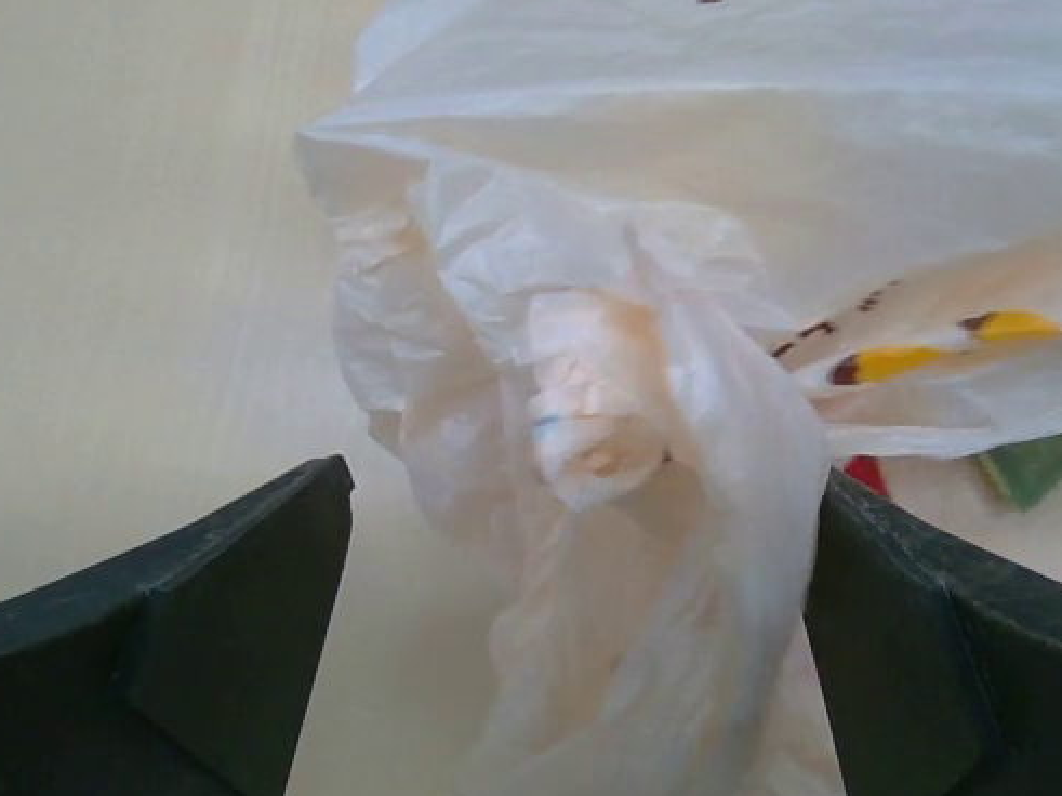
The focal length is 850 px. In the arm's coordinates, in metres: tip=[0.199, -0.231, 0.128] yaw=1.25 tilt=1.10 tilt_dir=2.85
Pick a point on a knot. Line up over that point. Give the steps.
Knot: at (598, 407)
Where the gripper would land: (565, 478)
Gap right in the picture ~ 0.007 m
Gap up in the picture ~ 0.007 m
Picture right, in the arm's axes = (cos(yaw), sin(yaw)) = (cos(1.25), sin(1.25)) = (0.315, 0.949)
Picture up, in the arm's axes = (-sin(yaw), cos(yaw)) = (-0.949, 0.315)
Move = gap right * picture right + gap up * picture up = 0.007 * (0.315, 0.949) + 0.007 * (-0.949, 0.315) = (-0.004, 0.009) m
Target = tip + move = (0.199, -0.231) + (-0.004, 0.009) = (0.195, -0.222) m
Length of the move = sqrt((-0.004)**2 + 0.009**2) = 0.010 m
Lined up before moving (within 0.02 m)? 0.010 < 0.02, so yes
